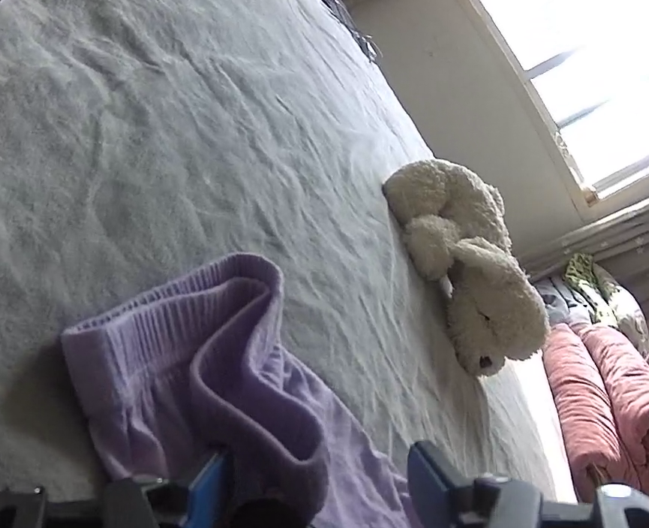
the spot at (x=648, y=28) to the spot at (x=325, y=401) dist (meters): 2.963
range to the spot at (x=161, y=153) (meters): 0.241
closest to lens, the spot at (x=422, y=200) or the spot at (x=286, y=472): spot at (x=286, y=472)
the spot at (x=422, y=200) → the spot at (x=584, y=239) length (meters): 2.075
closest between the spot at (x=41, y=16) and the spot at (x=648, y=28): spot at (x=41, y=16)
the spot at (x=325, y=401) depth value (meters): 0.247
